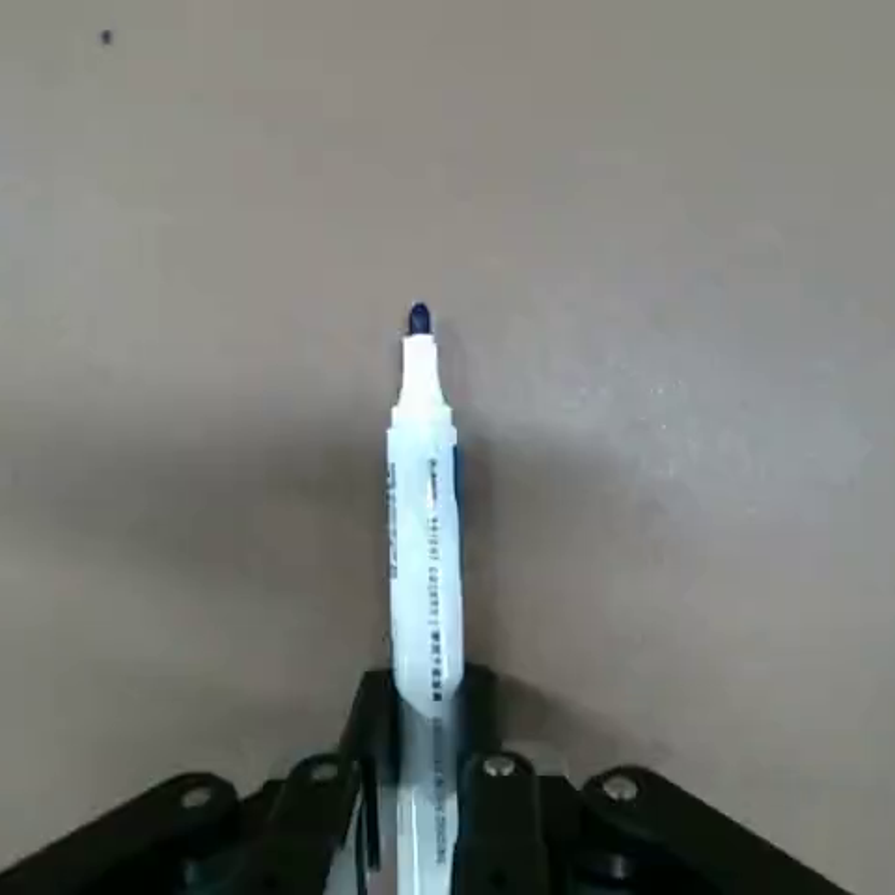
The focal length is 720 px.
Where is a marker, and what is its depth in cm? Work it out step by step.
Position in the image: (424, 511)
Edge pixels: (392, 600), (461, 598)
Apparent span = sqrt((461 - 392)^2 + (600 - 598)^2) = 69 px
True span ≈ 1.4 cm
Distance from the camera = focal length * true span / apparent span = 720 * 1.4 / 69 = 14.6 cm
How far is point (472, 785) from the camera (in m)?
0.10
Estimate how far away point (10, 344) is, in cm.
16.2
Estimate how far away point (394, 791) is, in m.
0.14
